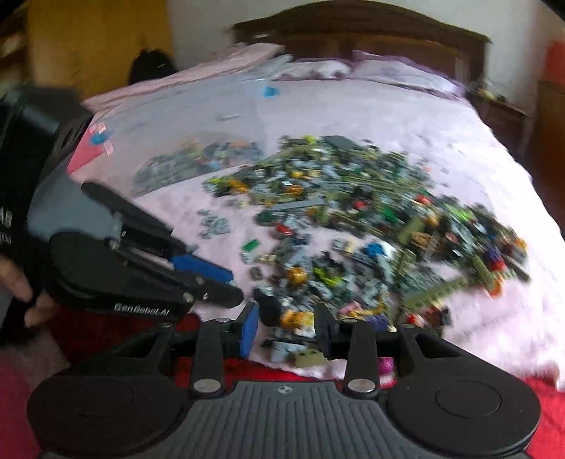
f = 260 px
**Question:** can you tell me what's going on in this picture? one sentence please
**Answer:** black gripper devices are reaching over a big pile of small colorful plastic building pieces spread out on a bed with a pale cover.

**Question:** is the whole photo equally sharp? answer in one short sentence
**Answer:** no, the background looks softer and blurrier than the middle of the photo.

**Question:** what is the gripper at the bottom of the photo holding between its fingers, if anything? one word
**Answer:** nothing

**Question:** Which is farther out, the point at (139,200) or the headboard at (360,39)? Answer in JSON.
**Answer:** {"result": "headboard at (360,39)"}

